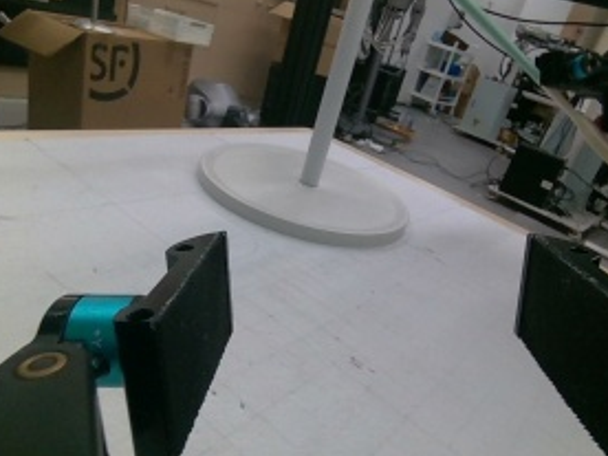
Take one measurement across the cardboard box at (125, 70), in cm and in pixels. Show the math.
Actual size ≈ 56.0 cm
Edge pixels: (29, 70), (188, 70)
Size in the image = 188 - 29 = 159 px
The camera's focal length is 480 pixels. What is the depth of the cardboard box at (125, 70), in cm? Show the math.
Distance = focal length · actual size / size in the image = 480 · 56.0 / 159 = 169.1 cm
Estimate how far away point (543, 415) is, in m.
0.272
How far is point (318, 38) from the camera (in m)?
1.516
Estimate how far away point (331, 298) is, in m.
0.317
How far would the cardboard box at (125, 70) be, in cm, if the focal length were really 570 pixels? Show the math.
Distance = focal length · actual size / size in the image = 570 · 56.0 / 159 = 200.8 cm
